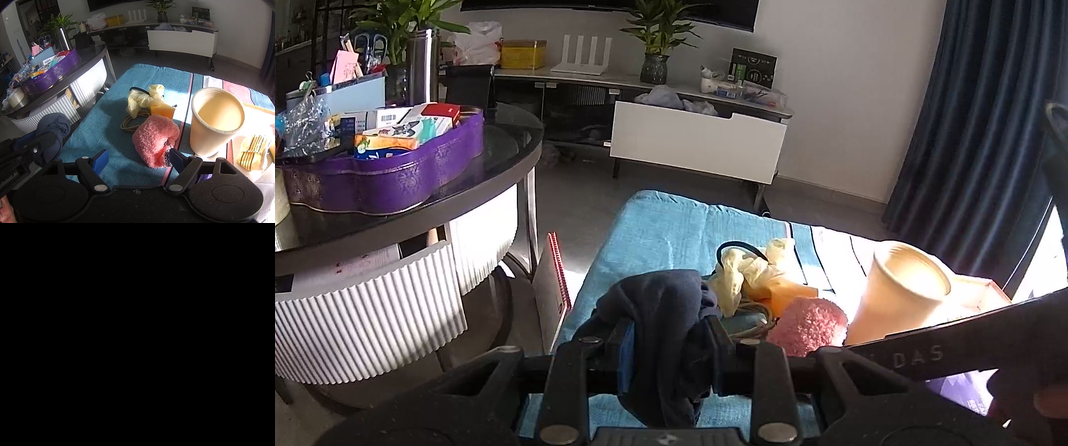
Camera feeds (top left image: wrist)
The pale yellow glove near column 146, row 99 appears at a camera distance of 247 mm.
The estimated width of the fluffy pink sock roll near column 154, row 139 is 74 mm.
